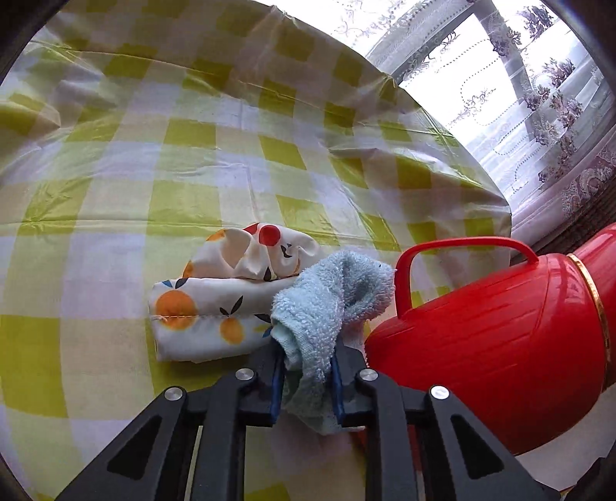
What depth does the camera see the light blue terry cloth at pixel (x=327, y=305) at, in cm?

about 10.0 cm

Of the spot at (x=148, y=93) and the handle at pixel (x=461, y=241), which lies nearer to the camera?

the handle at pixel (x=461, y=241)

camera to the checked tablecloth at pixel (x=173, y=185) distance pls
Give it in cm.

about 16.0 cm

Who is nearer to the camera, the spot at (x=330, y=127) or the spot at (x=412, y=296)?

the spot at (x=412, y=296)

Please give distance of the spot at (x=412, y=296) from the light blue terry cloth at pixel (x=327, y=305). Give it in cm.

about 19.6 cm

